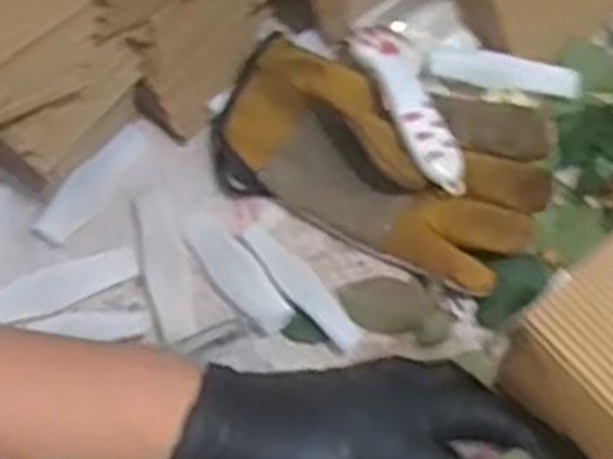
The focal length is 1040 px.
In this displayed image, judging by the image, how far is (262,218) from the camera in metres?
0.61

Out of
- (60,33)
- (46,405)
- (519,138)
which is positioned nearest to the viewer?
(46,405)

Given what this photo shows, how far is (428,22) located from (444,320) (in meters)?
0.19

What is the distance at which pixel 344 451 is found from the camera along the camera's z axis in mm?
420

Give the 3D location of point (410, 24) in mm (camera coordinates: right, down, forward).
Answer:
(65, -128, 646)

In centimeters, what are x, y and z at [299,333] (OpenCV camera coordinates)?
(-0.4, 5.8, 59.1)

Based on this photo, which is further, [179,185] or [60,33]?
[179,185]

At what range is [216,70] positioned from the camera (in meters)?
0.62

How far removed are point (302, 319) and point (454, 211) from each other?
106 millimetres

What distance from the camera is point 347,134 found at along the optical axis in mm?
621

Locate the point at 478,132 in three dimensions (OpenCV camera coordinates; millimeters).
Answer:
(99, -56, 601)

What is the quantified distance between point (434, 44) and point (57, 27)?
9.66 inches

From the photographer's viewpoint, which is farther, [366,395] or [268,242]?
[268,242]

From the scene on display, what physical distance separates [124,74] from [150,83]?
0.02 metres

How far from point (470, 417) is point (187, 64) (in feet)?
0.92

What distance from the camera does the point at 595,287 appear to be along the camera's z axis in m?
0.39

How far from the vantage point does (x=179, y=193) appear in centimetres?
61.7

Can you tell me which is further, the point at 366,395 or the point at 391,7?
the point at 391,7

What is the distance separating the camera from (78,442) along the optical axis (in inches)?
15.57

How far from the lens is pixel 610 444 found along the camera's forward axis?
0.41 meters

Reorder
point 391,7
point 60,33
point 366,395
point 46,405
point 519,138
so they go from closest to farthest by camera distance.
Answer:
1. point 46,405
2. point 366,395
3. point 60,33
4. point 519,138
5. point 391,7

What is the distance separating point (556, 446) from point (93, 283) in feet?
0.91

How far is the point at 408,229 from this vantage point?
1.970ft
